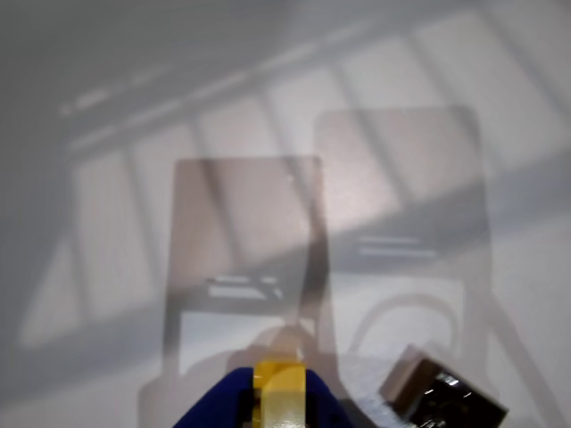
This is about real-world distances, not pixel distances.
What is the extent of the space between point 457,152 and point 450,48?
0.04 metres

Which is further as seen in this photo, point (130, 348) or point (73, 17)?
point (73, 17)

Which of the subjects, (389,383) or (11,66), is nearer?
(389,383)

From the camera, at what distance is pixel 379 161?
95mm

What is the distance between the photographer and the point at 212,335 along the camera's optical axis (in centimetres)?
9.3

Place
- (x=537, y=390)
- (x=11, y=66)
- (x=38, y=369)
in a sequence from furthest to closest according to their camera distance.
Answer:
(x=11, y=66) → (x=38, y=369) → (x=537, y=390)

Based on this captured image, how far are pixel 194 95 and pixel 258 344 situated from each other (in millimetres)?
88

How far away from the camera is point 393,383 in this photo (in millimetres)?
81

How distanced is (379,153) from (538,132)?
44mm

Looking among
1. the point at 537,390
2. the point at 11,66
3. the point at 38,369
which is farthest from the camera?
the point at 11,66

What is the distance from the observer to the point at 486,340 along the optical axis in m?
0.08

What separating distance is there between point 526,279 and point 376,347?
4.2cm

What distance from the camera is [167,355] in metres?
0.09

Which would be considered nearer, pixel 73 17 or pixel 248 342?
pixel 248 342

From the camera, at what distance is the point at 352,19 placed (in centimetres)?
10.8

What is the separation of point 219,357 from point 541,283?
8.9 cm

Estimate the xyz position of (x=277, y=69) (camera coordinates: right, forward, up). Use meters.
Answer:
(-0.002, 0.109, 0.053)

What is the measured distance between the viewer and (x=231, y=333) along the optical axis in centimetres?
9.2

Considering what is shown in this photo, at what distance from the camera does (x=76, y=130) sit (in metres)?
0.12

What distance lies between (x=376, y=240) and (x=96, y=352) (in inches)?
3.70

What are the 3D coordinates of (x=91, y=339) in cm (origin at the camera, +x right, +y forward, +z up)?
(-6.2, 10.0, -3.9)

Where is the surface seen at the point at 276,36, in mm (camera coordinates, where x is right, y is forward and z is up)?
(-3, 112, 66)

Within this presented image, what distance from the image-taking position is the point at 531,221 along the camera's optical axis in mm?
83
